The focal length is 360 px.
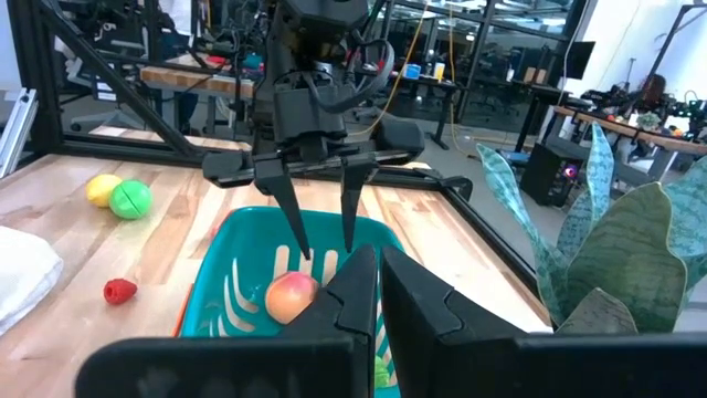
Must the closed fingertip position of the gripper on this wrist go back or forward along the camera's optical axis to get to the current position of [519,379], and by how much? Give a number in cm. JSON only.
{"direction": "back", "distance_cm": 7.4}

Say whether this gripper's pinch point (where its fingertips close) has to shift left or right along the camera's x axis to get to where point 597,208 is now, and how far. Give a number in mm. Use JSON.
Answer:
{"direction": "right", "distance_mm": 176}

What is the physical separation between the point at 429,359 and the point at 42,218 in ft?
2.193

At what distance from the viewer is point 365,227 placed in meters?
0.453

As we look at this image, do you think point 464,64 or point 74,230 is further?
point 464,64

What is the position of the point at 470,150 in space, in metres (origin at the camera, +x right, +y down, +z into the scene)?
(1.276, -0.503, 3.778)

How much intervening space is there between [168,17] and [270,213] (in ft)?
7.095

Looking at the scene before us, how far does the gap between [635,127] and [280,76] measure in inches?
140.14

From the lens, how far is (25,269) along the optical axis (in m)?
0.375

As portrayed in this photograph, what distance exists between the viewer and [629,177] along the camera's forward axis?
293.2cm

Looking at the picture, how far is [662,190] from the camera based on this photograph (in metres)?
0.180

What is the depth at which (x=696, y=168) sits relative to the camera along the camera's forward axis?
12.73 inches

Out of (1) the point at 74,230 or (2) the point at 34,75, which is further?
(2) the point at 34,75

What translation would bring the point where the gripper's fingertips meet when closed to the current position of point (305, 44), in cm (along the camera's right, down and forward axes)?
(-4.1, -12.9, 15.0)

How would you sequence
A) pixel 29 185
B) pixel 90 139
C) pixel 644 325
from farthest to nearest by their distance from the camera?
pixel 90 139
pixel 29 185
pixel 644 325

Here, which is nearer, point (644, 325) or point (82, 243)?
point (644, 325)

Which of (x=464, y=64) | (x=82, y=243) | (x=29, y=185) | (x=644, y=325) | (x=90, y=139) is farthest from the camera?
(x=464, y=64)

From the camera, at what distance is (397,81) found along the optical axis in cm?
358.8

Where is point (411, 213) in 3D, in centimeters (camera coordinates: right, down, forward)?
(13.7, 3.2, 78.3)

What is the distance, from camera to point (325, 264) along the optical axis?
470mm

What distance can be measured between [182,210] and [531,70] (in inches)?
164.52

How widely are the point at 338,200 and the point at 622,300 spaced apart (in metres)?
0.568

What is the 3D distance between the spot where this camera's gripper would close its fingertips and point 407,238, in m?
0.588

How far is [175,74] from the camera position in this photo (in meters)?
1.619

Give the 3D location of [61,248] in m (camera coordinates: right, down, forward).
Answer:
(-0.392, 0.067, 0.488)

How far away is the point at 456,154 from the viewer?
3641 millimetres

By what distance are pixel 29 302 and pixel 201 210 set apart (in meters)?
0.286
